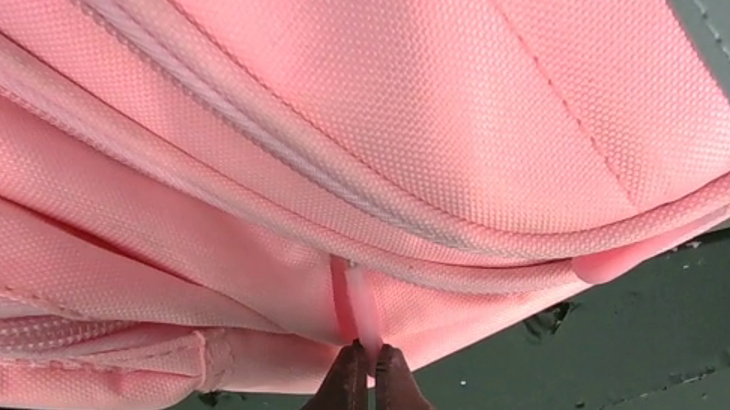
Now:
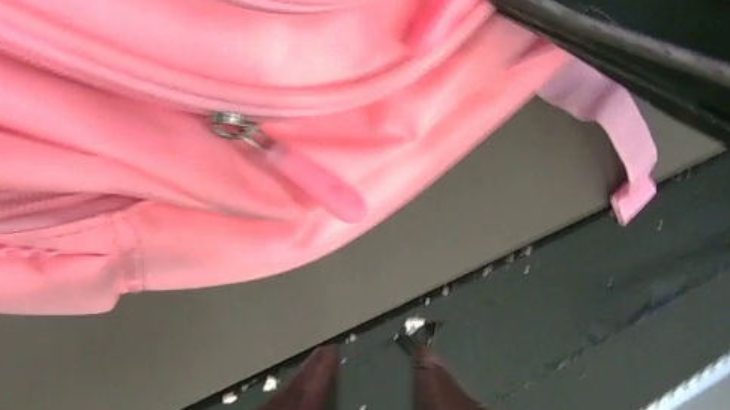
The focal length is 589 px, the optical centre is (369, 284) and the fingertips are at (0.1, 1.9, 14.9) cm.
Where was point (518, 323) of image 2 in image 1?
[657, 324]
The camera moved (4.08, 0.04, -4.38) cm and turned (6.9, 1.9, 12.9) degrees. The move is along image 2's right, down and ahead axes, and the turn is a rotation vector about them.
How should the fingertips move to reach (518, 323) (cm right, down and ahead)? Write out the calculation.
Match in image 1: (657, 324)
Lens distortion: small
With the camera's turn undone = (657, 324) rotated by (-6.9, -1.9, -12.9) degrees = (645, 331)
Disparity in x = 645 - 518 = 127 px
Pixels from centre = 645 - 369 = 276 px
Depth = (focal length * move right - pixels from centre * move ahead) / disparity = (589 * 4.08 - 276 * (-4.38)) / 127 = (2403.12 - (-1208.88)) / 127 = 3612 / 127 = 28.4 cm
Right of the camera = (x - centre x) * depth / focal length = (518 - 369) * 28.4 / 589 = 7.2 cm
Down from the camera = (y - centre y) * depth / focal length = (323 - 284) * 28.4 / 589 = 1.9 cm
Offset = (right, down, depth) - fingertips = (7.2, 1.9, 28.4) - (0.1, 1.9, 14.9) = (7.1, 0.0, 13.5) cm
Between the fingers? no
